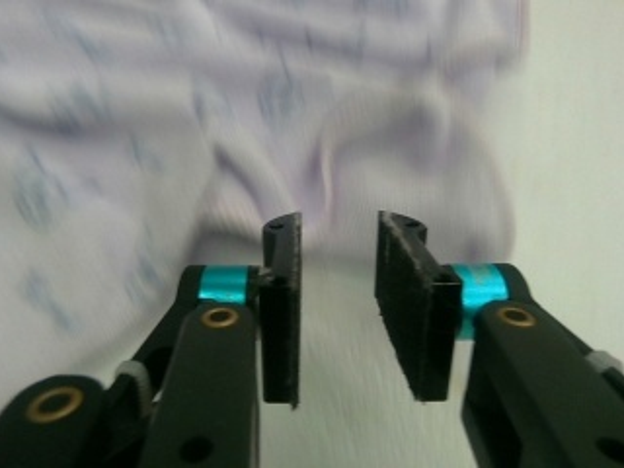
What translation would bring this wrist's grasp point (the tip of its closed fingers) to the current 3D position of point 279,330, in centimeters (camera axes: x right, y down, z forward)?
(-1.0, 1.1, -3.6)

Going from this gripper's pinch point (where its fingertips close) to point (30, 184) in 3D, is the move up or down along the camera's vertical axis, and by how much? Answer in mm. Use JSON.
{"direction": "up", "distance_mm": 23}

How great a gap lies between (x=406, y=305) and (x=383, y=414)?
57 millimetres

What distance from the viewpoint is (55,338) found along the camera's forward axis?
132mm

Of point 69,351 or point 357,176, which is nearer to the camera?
point 69,351

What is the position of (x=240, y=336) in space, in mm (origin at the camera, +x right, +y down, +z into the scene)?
(-11, 16, 64)

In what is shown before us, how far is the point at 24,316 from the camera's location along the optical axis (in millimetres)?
135

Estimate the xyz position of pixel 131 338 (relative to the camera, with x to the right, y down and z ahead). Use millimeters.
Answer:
(-56, 33, 130)

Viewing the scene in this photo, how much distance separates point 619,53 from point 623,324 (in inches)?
7.09

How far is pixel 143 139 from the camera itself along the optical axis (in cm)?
15.5

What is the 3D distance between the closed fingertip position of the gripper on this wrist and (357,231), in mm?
54

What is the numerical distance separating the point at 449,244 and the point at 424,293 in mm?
93

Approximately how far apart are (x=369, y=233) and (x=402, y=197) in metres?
0.023

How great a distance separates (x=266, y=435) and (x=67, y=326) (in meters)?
0.073

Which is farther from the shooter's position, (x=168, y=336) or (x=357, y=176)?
(x=357, y=176)

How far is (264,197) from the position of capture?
15.3 centimetres

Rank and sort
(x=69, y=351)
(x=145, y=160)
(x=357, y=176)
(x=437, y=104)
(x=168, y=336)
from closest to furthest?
(x=168, y=336)
(x=69, y=351)
(x=145, y=160)
(x=357, y=176)
(x=437, y=104)

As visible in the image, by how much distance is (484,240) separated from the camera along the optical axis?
167 mm

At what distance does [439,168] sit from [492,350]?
0.434 feet

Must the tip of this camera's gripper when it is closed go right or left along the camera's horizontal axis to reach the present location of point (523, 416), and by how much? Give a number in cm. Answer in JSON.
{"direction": "right", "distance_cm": 2.3}

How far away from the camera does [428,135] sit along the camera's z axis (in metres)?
0.198

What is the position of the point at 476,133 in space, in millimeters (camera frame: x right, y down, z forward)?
(77, -47, 201)

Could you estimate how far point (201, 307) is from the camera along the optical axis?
0.233ft

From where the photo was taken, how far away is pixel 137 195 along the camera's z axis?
14.5cm

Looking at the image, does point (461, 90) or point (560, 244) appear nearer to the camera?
point (560, 244)

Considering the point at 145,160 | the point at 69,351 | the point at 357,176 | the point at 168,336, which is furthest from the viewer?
the point at 357,176

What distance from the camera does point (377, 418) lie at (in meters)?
0.128
